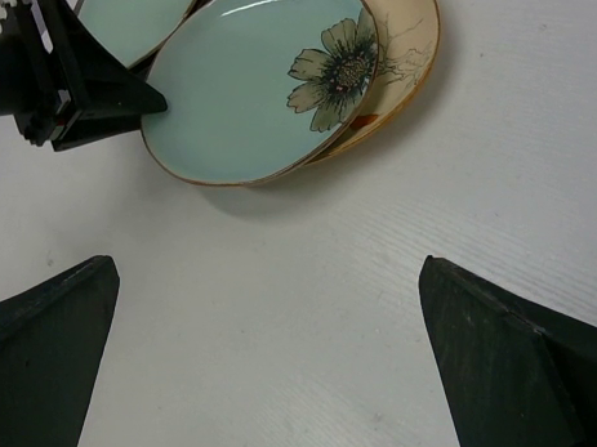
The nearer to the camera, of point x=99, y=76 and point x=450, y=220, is point x=450, y=220.
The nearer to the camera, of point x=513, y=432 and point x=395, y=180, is point x=513, y=432.
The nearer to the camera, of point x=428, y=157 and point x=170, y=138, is point x=428, y=157.
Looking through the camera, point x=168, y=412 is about 373 millimeters away.
